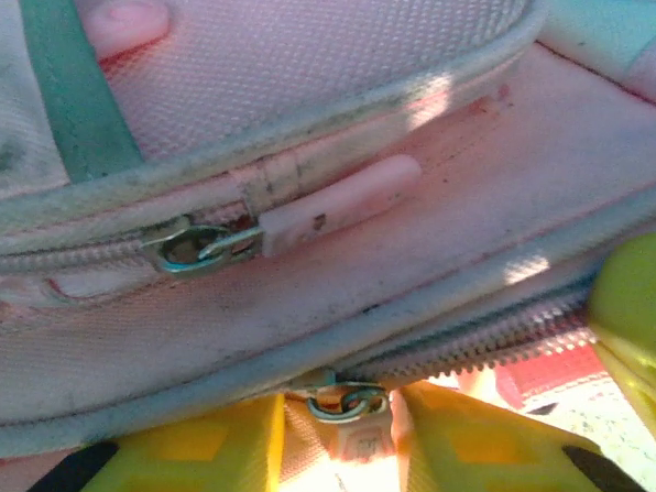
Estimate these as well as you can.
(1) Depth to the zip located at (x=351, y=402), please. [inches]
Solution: 2.9 inches
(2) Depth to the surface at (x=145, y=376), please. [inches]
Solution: 2.7 inches
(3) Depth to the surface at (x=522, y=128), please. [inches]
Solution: 3.2 inches
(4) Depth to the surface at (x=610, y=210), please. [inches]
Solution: 2.5 inches
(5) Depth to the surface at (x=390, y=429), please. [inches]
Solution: 3.4 inches
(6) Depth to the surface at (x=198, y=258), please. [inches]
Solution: 2.6 inches
